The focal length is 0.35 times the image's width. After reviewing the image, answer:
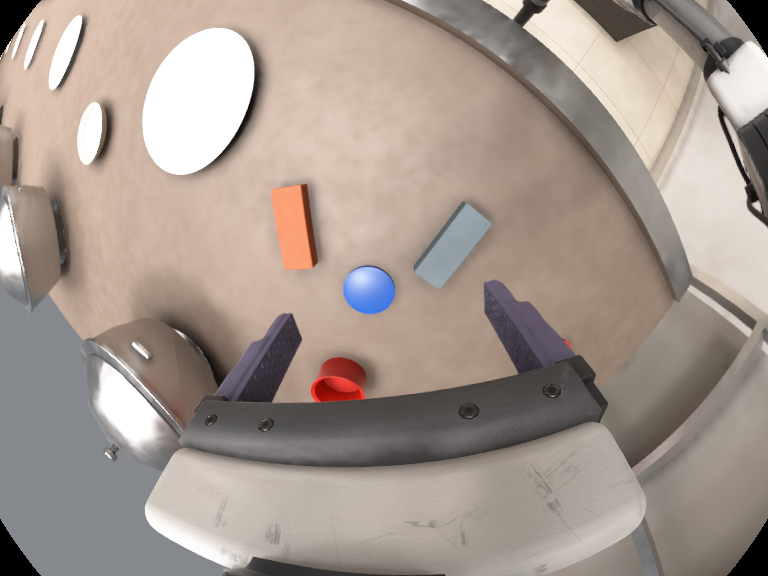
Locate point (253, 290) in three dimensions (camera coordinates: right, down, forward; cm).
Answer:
(-24.5, 0.5, 46.7)

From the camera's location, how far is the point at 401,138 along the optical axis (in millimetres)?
346

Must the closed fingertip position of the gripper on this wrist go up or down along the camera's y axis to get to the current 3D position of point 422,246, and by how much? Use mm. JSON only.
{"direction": "up", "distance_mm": 79}

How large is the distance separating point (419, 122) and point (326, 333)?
0.393 metres

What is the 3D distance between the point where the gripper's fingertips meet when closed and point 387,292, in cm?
28.7

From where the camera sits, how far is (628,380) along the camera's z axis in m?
0.552

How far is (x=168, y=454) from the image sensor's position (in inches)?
13.52

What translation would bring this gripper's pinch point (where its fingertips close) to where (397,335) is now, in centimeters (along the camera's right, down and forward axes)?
(2.3, 7.2, 33.3)

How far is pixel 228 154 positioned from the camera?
14.27 inches

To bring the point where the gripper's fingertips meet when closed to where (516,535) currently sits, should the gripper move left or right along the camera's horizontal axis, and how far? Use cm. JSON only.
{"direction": "right", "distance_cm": 1.9}

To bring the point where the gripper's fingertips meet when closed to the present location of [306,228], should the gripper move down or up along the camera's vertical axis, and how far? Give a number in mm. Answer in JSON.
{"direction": "up", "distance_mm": 103}

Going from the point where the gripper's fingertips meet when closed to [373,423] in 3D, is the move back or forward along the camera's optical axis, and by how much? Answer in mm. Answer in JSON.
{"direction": "back", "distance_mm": 96}

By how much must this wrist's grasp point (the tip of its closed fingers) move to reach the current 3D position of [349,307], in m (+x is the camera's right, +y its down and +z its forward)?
(-0.062, 0.020, 0.315)

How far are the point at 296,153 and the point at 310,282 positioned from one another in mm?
215

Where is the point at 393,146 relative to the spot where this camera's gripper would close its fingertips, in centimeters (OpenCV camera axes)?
(1.2, -21.8, 20.0)

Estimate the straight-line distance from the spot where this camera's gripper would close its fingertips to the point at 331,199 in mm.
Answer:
293

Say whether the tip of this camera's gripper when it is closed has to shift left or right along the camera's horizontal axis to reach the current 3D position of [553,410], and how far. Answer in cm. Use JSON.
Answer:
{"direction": "right", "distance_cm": 3.5}

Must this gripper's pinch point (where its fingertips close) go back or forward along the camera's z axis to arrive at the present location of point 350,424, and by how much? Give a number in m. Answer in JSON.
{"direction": "back", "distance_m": 0.095}

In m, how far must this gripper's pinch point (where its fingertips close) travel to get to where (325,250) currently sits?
0.300

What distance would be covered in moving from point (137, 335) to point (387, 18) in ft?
2.303
